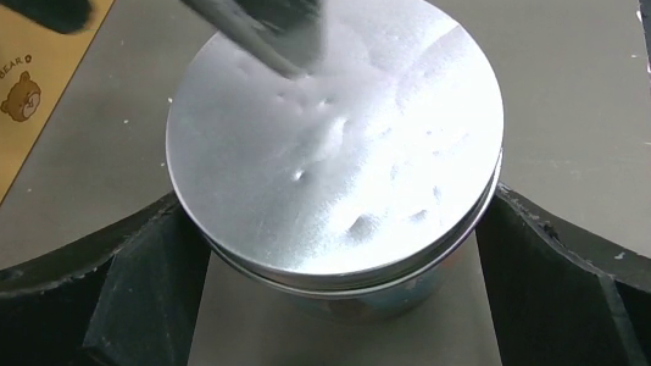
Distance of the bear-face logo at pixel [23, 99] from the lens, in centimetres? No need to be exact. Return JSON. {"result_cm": 19}
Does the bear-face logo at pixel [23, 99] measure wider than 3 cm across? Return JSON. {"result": false}
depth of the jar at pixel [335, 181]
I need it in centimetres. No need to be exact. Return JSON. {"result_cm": 10}
